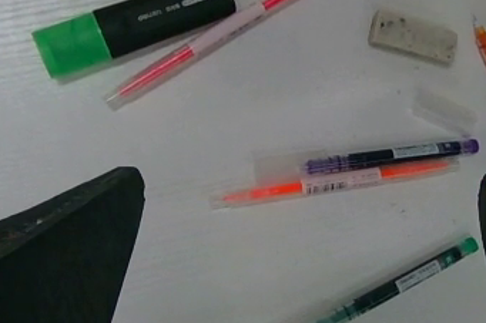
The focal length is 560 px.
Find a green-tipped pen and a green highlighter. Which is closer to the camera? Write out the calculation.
Green-tipped pen: pixel (376, 298), depth ≈ 32.5 cm
Green highlighter: pixel (136, 23), depth ≈ 29.2 cm
Comparison: 29.2 < 32.5
Answer: green highlighter
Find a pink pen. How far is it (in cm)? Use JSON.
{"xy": [221, 33], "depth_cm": 31.2}
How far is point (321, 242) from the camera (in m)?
0.326
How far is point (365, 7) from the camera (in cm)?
34.3
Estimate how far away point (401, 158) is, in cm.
33.5
